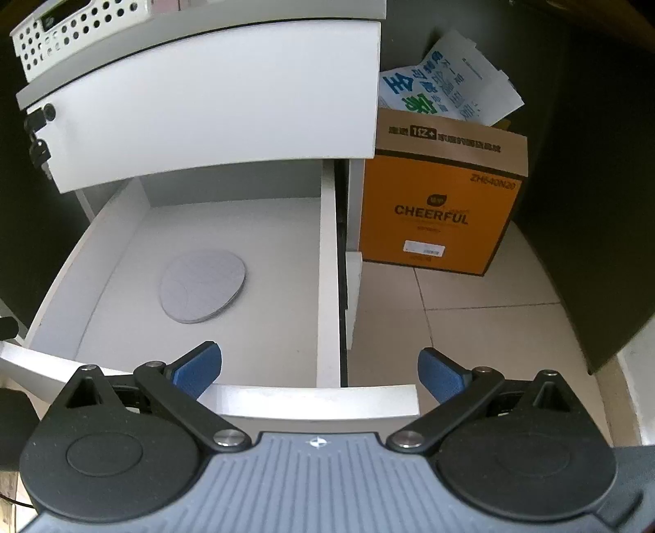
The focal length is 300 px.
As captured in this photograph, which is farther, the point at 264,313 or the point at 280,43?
the point at 264,313

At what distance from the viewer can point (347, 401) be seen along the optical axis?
0.122m

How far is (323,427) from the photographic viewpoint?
0.374ft

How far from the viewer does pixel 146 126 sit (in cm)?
24.3

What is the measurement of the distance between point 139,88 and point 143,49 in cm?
4.1

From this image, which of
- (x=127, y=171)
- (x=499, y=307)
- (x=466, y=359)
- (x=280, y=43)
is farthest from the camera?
(x=499, y=307)

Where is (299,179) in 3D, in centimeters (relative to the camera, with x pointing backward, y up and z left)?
(-41.0, 13.4, 2.8)

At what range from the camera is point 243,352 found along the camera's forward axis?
0.289 metres

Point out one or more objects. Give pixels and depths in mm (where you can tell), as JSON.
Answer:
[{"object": "orange cardboard box", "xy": [442, 209], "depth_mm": 632}, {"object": "perforated white basket", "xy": [82, 32]}]

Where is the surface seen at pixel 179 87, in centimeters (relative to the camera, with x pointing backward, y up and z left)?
(-21.6, 17.1, 12.7)

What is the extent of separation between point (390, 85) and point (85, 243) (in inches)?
26.33

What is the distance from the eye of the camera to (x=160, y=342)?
295mm

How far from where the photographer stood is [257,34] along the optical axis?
0.611ft

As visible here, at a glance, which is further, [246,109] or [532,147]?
[532,147]

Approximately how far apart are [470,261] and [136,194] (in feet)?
2.487

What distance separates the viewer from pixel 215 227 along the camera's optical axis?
1.345 ft

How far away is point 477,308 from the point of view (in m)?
0.687

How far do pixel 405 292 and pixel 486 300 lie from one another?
0.724 ft
